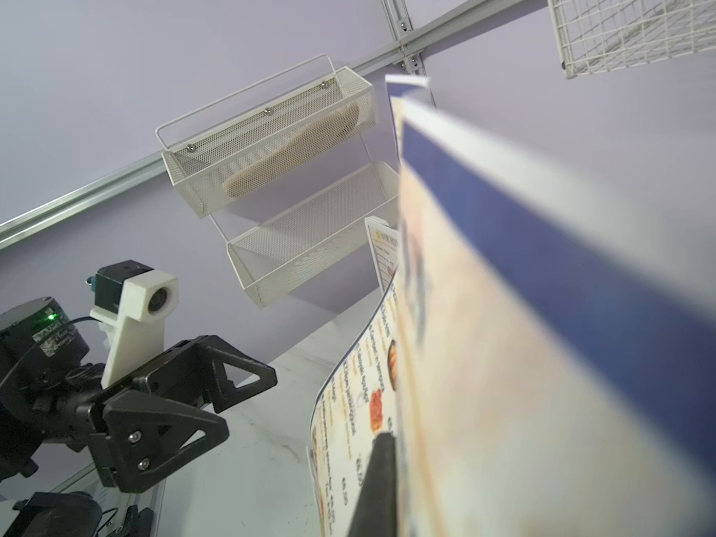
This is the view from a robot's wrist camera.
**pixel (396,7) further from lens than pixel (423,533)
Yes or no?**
Yes

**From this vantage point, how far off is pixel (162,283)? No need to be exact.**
~28 cm

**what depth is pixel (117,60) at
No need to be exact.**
~56 cm

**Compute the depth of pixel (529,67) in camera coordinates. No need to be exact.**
~47 cm

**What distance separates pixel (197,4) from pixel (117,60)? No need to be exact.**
~15 cm

